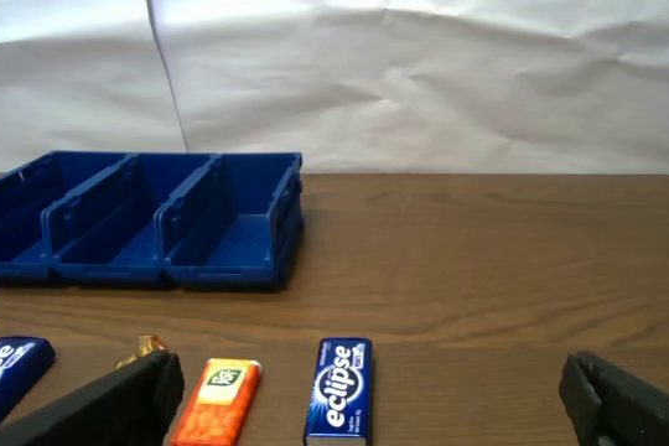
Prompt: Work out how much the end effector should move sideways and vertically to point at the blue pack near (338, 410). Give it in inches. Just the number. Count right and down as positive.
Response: (-1.0, 5.6)

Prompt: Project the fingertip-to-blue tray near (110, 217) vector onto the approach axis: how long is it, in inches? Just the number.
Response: 11.7

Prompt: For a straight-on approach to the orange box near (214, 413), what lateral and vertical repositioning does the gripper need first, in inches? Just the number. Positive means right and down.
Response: (-4.1, 6.0)

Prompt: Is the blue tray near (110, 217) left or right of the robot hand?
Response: left

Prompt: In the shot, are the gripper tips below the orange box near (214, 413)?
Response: no

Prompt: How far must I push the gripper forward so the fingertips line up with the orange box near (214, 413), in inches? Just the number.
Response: 3.7

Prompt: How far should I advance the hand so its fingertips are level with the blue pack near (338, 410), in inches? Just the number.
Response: 3.6

